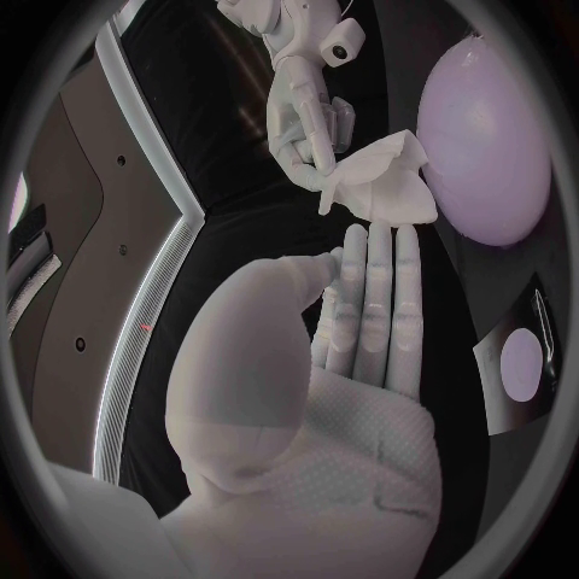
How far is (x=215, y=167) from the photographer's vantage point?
1.106m

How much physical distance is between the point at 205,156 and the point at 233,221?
0.506 m

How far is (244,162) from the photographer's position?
1.048 metres

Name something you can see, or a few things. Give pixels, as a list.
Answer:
- balloon [483,138]
- mask [381,181]

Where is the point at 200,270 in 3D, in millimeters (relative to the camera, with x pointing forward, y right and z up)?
(1122, -681, 121)

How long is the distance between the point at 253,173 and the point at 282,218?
1.379 feet

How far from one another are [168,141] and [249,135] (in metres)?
0.821

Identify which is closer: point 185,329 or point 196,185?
point 185,329

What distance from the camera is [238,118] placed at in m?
0.816

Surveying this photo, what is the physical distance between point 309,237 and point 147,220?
4.147ft

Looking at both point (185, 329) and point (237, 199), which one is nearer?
point (185, 329)

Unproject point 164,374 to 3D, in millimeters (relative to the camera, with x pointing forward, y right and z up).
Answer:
(817, -817, -435)

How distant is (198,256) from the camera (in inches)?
48.51

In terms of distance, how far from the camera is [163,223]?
1.092 meters

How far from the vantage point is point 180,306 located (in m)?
1.038

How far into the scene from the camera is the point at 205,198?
1.361 metres

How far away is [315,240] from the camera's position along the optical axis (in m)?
0.834
